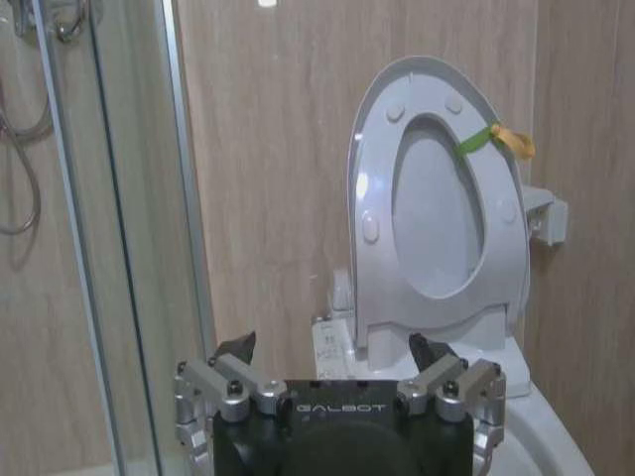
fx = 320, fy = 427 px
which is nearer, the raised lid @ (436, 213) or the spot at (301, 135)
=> raised lid @ (436, 213)
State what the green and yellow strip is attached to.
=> The raised toilet seat
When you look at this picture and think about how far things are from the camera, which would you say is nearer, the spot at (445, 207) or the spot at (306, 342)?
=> spot at (445, 207)
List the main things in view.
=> A white toilet with a colored ribbon on it, a glass shower partition, a shower hose, wood-look wall panels and a black and silver gripper.
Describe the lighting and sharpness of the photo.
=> The lighting is fairly even and a little dim, with small bright reflections, and the picture is slightly soft but clear enough to make things out.
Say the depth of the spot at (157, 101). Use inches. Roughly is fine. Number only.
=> 35
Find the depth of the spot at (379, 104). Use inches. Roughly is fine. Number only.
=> 28
